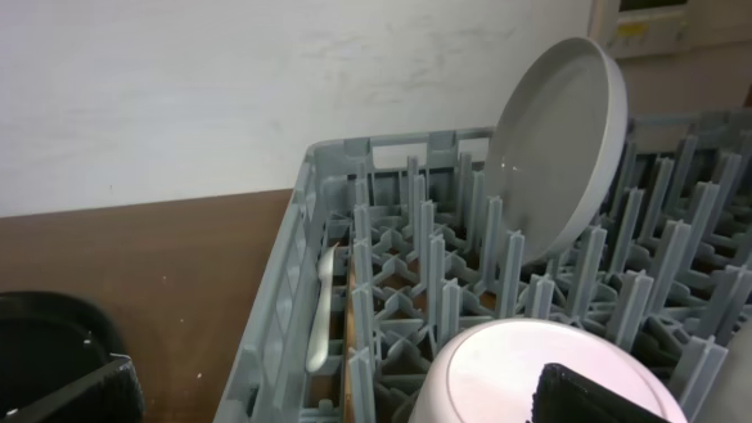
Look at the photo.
Relative to the gripper, the grey rack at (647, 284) is on the right.
Ignoring sideways offset, the grey rack is ahead of the fingertips along the approach axis by 128 mm.
